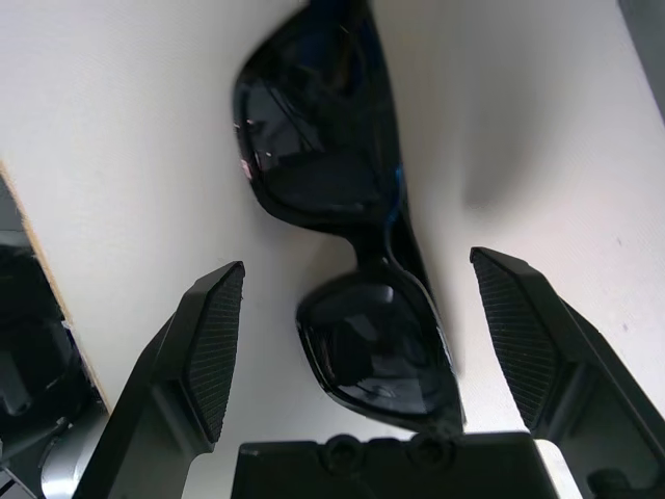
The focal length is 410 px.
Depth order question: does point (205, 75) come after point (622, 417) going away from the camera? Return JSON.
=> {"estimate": true}
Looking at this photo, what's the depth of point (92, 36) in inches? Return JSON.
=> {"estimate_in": 4.9}
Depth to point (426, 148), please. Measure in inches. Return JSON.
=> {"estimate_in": 4.9}
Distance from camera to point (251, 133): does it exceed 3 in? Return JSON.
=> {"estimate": true}
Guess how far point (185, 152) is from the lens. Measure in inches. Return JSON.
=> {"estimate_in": 5.2}
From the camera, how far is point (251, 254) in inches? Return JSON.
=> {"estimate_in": 5.5}
